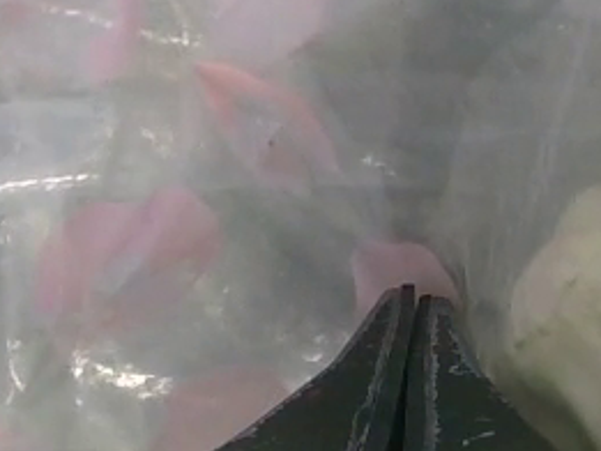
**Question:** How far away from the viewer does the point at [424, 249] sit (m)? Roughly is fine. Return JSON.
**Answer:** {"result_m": 0.15}

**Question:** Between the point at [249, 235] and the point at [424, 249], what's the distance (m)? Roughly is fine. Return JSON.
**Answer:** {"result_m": 0.03}

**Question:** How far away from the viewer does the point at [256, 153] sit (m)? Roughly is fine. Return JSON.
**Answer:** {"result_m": 0.15}

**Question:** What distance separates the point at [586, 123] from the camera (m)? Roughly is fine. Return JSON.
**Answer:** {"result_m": 0.14}

